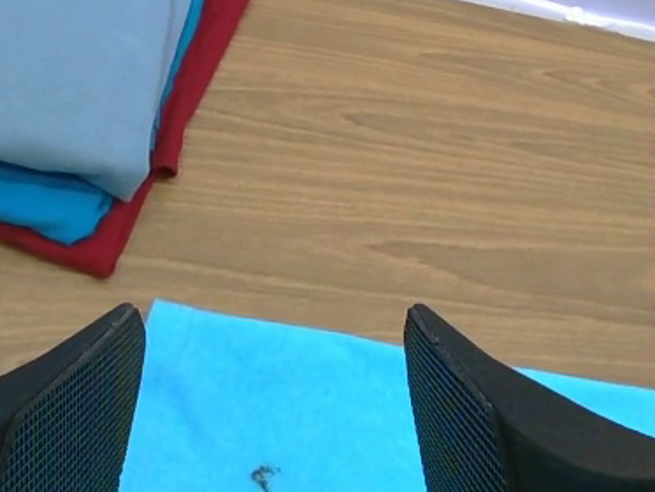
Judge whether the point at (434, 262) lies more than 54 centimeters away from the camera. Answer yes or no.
no
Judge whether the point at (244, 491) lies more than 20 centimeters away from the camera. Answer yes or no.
yes
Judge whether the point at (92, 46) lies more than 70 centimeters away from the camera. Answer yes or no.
no
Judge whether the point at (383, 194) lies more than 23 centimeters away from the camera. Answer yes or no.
yes
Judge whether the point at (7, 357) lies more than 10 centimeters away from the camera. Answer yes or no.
yes
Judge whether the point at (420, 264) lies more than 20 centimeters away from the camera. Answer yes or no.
yes
